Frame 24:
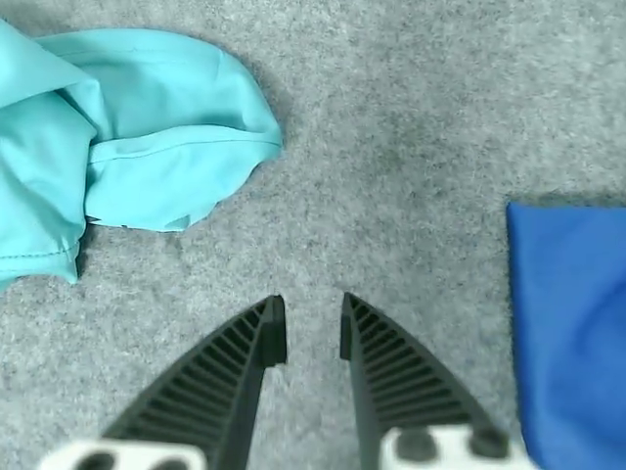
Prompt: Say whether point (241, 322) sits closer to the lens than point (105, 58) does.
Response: Yes

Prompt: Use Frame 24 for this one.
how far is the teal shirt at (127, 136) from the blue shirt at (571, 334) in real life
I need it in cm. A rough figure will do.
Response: 26cm

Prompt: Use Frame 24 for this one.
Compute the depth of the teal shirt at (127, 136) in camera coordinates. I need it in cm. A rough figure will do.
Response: 23cm

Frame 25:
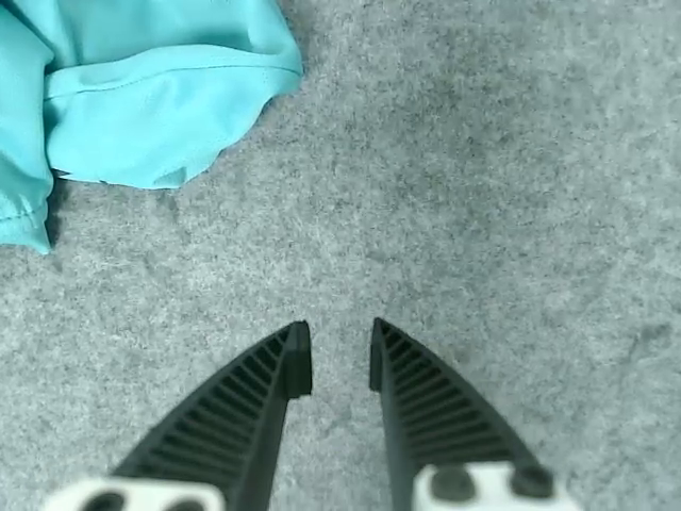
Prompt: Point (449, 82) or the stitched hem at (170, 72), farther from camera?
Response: Point (449, 82)

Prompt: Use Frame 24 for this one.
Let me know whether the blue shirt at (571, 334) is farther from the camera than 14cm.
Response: Yes

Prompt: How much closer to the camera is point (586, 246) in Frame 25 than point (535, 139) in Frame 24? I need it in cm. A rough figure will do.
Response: 3cm

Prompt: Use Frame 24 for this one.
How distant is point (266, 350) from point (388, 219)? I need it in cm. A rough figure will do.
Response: 15cm

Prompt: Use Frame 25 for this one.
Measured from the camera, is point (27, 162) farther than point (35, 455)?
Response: No

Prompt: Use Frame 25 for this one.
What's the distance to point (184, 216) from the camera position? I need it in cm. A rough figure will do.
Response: 22cm

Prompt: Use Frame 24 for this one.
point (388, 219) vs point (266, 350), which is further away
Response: Point (388, 219)

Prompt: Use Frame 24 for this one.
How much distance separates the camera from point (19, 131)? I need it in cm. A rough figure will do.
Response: 20cm

